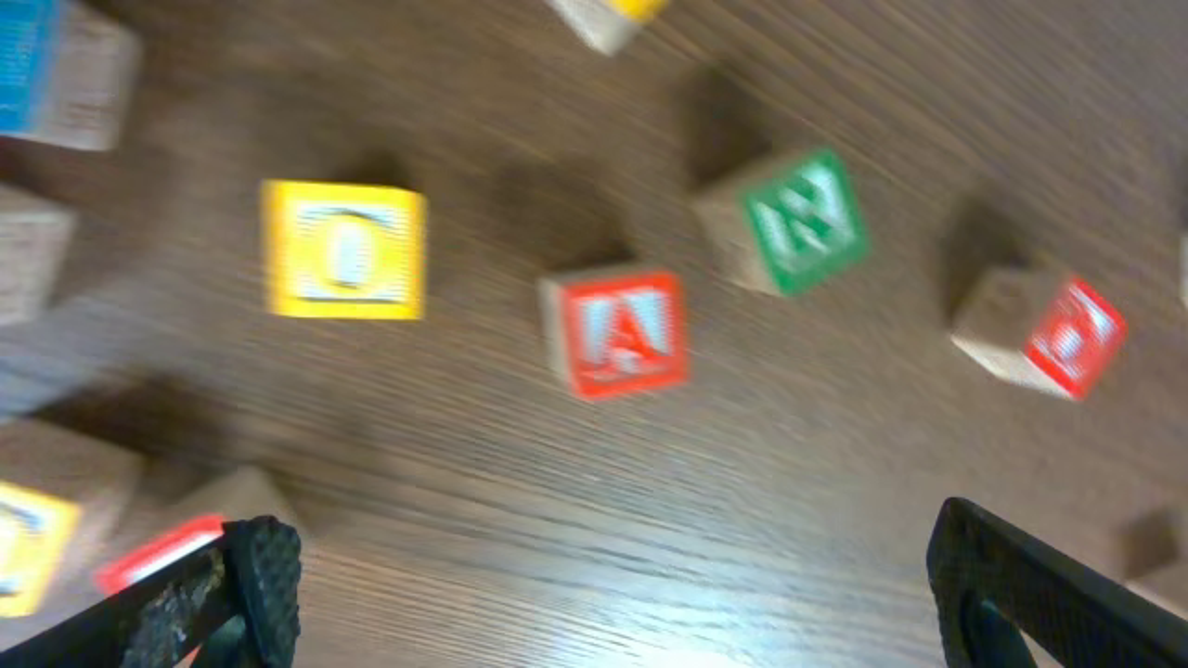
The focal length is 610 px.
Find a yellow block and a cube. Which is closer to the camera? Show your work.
Yellow block: at (39, 518), depth: about 13.3 cm
Cube: at (776, 212), depth: about 15.8 cm
Depths: 13.3 < 15.8
Answer: yellow block
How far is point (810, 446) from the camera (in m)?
0.211
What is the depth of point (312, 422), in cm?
17.1
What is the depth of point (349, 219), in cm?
13.6
